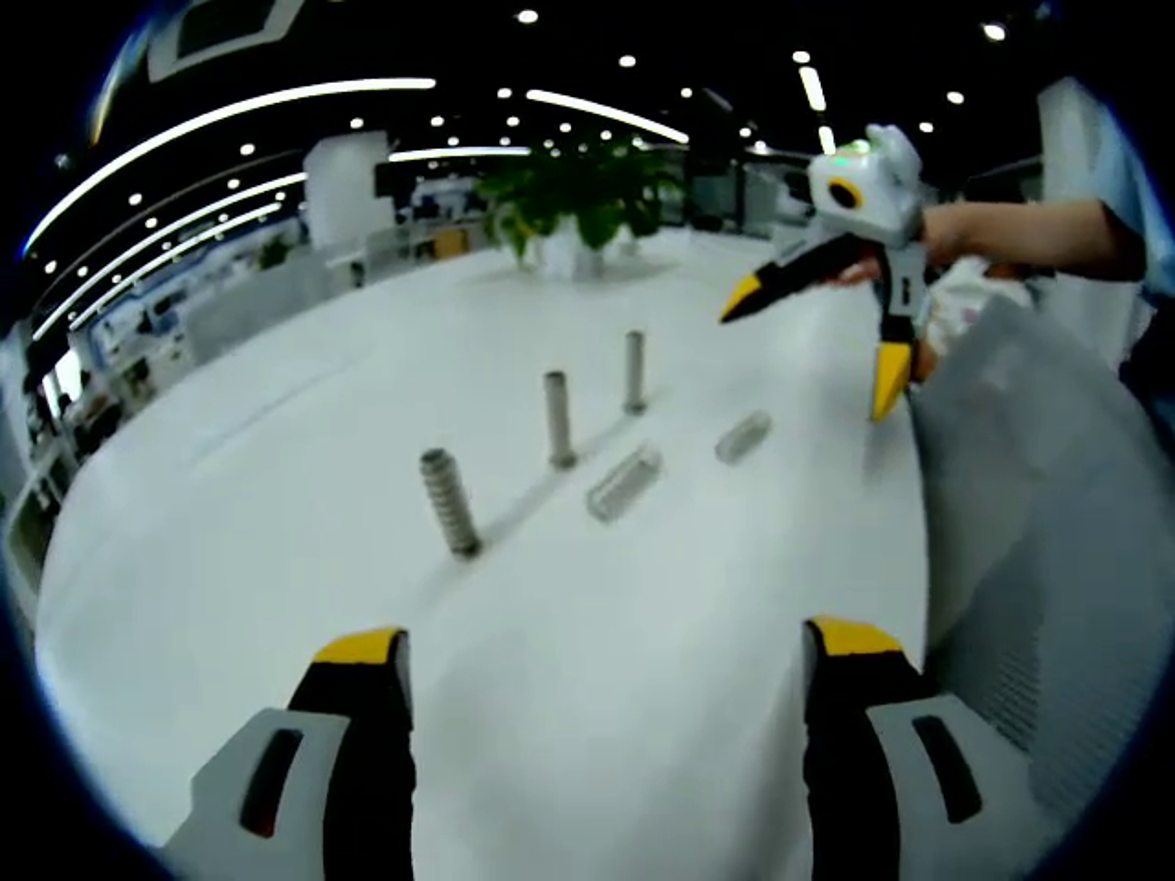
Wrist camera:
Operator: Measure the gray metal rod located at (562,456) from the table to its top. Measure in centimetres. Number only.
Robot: 6
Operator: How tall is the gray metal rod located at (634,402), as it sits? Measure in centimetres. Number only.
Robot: 6
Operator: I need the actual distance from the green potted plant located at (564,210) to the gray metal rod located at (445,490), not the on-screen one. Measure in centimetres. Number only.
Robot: 57
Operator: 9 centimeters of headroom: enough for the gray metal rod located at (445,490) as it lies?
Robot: Yes
